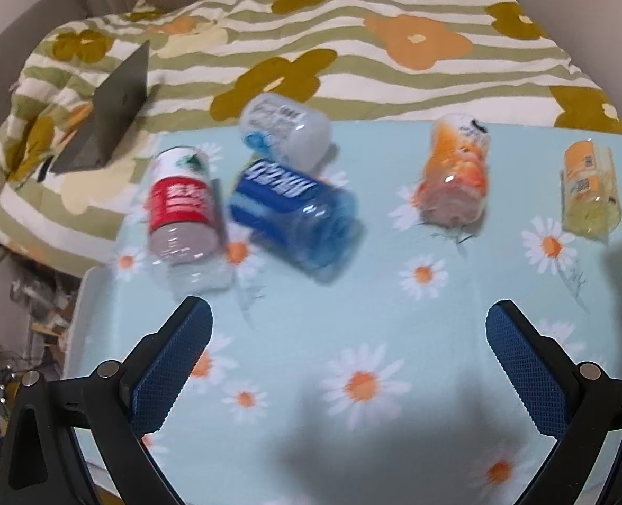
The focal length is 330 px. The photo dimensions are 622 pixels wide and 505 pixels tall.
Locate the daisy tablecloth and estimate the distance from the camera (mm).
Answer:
(353, 360), 234 mm

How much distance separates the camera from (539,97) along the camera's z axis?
0.425 metres

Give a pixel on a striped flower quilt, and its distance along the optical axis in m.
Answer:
[353,43], 0.643 m

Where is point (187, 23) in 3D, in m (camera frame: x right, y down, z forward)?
(-0.465, -0.768, 0.870)

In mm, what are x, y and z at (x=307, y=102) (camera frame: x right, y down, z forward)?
(-11, -289, 587)

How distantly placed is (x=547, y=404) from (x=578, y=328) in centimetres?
21.5

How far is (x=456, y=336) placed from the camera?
0.227m

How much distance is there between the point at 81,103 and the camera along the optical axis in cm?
77.2

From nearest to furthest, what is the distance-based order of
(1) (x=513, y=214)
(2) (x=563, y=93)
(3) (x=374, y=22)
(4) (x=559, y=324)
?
(4) (x=559, y=324) < (1) (x=513, y=214) < (2) (x=563, y=93) < (3) (x=374, y=22)

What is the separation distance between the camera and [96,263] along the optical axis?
0.674 metres

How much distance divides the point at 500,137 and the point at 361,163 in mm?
162

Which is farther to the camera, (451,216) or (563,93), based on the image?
(563,93)

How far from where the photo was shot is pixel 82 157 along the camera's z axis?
2.189ft

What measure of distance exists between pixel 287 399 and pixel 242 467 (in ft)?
0.227

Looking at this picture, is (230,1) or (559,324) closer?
(559,324)

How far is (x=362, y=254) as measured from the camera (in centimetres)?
26.8

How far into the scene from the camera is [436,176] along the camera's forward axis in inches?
9.07

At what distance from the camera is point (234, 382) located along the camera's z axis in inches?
9.41

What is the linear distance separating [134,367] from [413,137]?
32.2 centimetres

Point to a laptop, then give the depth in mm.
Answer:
(115, 106), 610 mm
